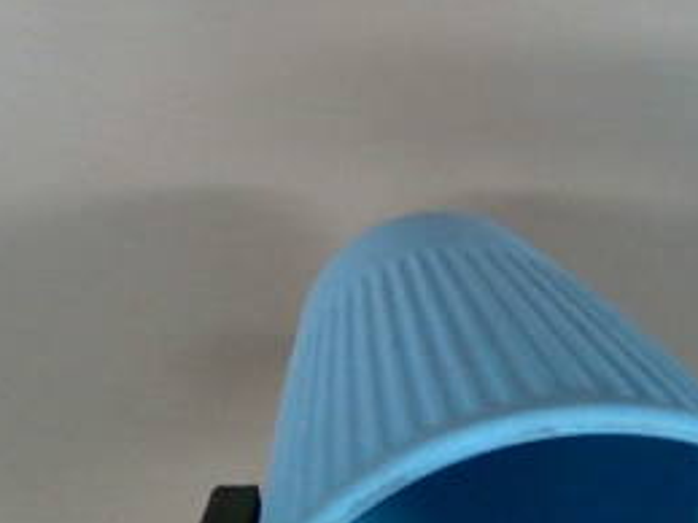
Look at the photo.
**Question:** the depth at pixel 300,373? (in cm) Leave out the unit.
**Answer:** 18.9

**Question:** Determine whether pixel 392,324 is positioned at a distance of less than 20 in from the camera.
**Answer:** yes

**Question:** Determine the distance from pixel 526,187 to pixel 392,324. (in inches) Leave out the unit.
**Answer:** 4.6

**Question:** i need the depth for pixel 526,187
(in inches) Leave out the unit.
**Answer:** 11.0

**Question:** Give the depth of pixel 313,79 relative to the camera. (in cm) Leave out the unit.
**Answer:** 26.7

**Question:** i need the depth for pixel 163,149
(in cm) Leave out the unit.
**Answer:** 26.7

